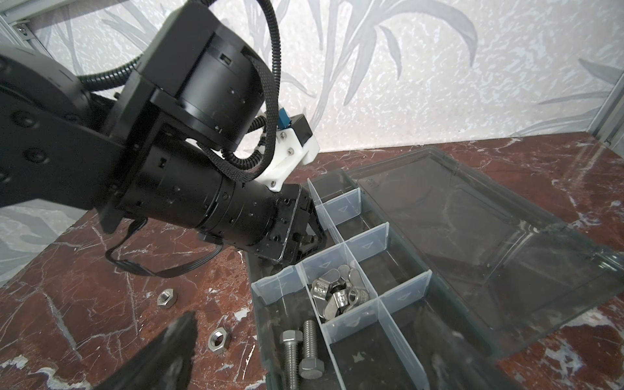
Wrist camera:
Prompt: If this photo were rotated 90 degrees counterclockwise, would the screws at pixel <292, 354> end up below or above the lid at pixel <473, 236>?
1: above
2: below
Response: 2: below

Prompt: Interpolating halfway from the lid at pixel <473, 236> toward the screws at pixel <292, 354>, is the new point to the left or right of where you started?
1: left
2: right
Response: 1: left

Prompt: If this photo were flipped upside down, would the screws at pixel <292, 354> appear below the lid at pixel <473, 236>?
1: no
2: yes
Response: 1: no

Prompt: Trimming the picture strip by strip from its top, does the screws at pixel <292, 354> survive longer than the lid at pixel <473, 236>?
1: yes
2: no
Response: 1: yes

